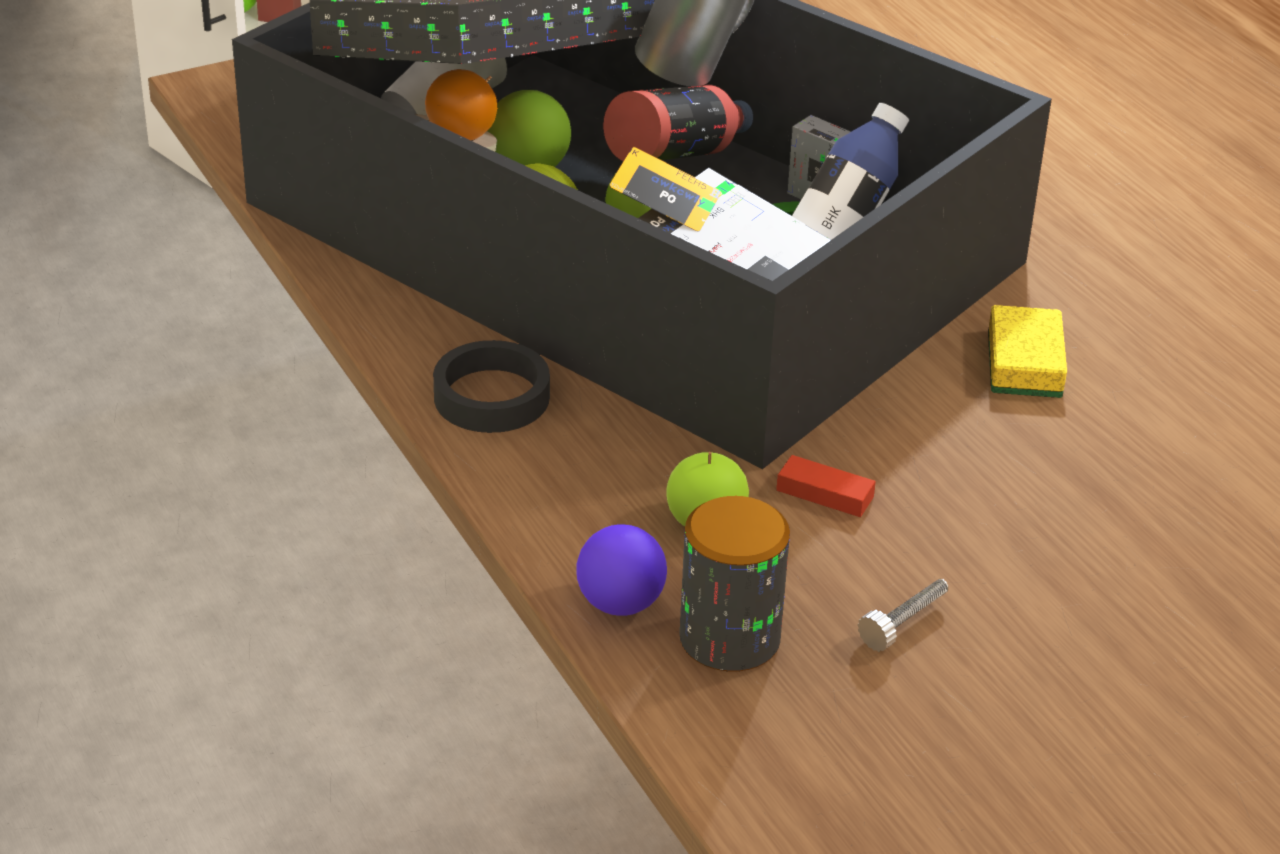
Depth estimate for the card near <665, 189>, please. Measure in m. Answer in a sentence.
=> The photo places the card near <665, 189> at a depth of 1.95 m.
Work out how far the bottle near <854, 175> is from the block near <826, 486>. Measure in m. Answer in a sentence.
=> Between the bottle near <854, 175> and the block near <826, 486>, the distance is 0.31 m.
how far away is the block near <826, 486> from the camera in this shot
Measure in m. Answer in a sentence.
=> The block near <826, 486> is at a depth of 1.80 m.
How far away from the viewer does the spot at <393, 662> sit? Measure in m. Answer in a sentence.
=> The camera's distance to the spot at <393, 662> comes out to 2.70 m.
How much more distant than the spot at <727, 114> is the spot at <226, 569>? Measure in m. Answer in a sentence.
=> How much farther the spot at <226, 569> is than the spot at <727, 114> from the camera: 0.73 m.
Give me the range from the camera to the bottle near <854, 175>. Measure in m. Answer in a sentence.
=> The bottle near <854, 175> has a depth from the camera of 1.97 m.
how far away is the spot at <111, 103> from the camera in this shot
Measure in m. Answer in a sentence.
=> The spot at <111, 103> appears at a camera distance of 3.71 m.
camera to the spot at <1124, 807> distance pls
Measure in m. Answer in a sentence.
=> The spot at <1124, 807> sits 1.56 m from the camera.
